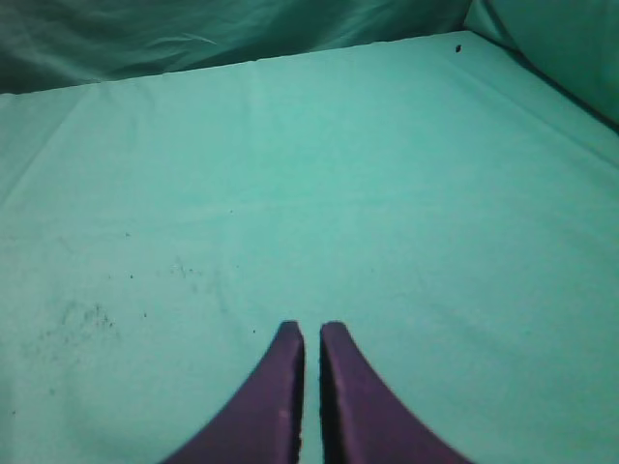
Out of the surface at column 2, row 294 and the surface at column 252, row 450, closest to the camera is the surface at column 252, row 450.
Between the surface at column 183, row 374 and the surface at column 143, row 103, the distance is 0.432 m.
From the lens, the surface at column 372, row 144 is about 0.464 m away.
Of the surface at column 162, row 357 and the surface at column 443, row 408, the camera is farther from the surface at column 162, row 357.
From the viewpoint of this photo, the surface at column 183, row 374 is 0.281 m away.
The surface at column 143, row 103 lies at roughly 0.614 m from the camera.
